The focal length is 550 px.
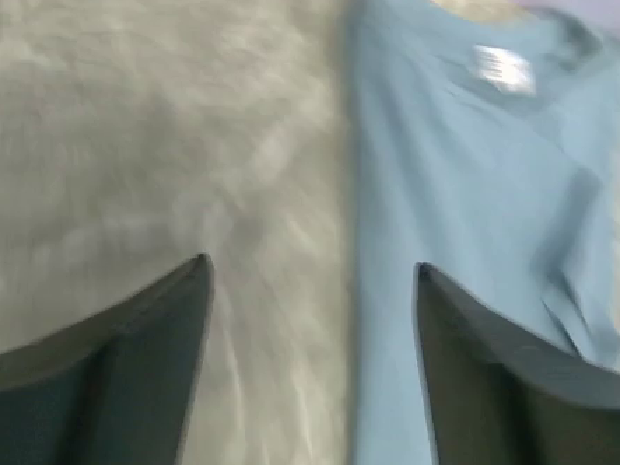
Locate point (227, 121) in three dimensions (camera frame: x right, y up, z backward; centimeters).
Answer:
(-3.5, 4.8, -23.4)

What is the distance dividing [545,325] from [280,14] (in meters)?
0.290

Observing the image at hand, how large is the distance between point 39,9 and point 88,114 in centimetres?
3.8

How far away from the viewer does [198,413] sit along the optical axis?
0.795 ft

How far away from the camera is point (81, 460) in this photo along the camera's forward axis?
0.080 m

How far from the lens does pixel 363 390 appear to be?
11.68 inches

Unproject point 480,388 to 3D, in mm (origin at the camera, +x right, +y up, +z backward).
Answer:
(27, -25, -86)

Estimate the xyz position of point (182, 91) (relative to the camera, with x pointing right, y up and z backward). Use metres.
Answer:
(-0.051, 0.057, -0.221)

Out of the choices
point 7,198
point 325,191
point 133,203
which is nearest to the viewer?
point 7,198

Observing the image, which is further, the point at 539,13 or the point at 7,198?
the point at 539,13

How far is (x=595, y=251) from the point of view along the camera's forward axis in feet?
1.388

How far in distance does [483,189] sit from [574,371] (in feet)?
0.891

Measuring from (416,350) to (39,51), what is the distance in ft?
0.786

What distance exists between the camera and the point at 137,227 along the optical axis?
0.218m

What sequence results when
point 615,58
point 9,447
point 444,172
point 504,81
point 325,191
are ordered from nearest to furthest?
point 9,447 < point 325,191 < point 444,172 < point 504,81 < point 615,58

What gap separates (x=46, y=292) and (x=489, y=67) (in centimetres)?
26.9

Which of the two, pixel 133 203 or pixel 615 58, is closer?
pixel 133 203

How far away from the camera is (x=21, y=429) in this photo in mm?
64

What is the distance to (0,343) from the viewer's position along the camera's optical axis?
19.6 cm

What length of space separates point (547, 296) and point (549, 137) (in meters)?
0.114

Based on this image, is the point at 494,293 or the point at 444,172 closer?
the point at 444,172

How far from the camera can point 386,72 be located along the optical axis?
11.04 inches

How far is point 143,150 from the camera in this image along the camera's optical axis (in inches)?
8.47
